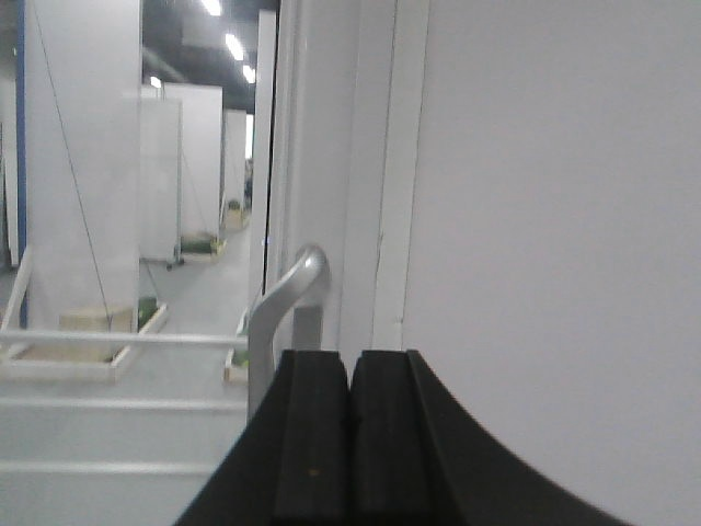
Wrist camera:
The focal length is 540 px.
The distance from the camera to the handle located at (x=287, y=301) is 46.2 cm.
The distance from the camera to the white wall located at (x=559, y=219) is 52.7 cm.
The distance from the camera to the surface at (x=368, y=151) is 49.5 cm.
